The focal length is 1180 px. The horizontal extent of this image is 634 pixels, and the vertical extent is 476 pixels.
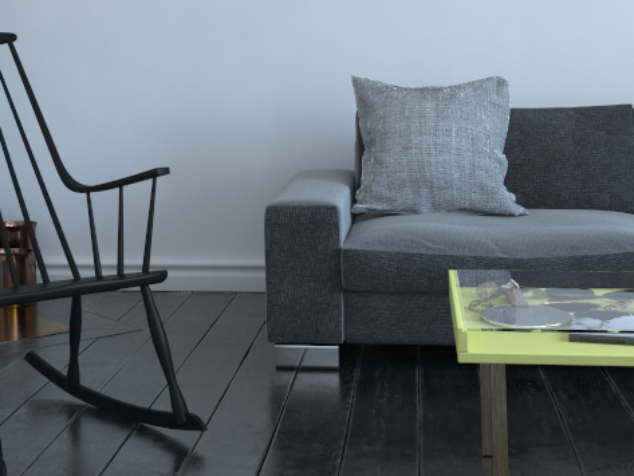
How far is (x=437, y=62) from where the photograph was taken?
4.52m

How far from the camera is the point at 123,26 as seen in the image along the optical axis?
15.1 ft

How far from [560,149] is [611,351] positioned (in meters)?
1.92

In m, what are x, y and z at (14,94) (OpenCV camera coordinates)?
(-1.22, -0.57, 4.68)

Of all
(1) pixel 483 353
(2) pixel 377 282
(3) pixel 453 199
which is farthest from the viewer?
(3) pixel 453 199

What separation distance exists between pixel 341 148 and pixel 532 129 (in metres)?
0.79

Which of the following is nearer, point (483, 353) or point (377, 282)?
point (483, 353)

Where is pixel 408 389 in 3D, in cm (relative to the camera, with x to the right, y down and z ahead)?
(24, 40, 336)

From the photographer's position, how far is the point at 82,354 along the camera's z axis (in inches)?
147

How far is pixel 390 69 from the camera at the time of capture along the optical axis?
14.9 ft

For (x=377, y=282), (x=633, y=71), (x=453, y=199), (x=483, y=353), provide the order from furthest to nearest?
(x=633, y=71) → (x=453, y=199) → (x=377, y=282) → (x=483, y=353)

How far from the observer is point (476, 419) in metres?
3.10

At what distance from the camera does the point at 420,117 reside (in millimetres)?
3932

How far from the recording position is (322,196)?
3.60 m

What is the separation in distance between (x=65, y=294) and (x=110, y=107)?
2.05 meters

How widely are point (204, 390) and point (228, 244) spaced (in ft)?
4.61

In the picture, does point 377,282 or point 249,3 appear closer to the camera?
point 377,282

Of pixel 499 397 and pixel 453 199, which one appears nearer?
pixel 499 397

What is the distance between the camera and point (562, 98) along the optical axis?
14.8 feet

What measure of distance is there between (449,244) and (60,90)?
1921 millimetres

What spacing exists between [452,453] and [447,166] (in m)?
1.25

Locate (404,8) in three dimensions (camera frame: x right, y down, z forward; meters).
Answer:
(0.34, -0.87, 4.50)

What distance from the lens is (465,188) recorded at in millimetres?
3868
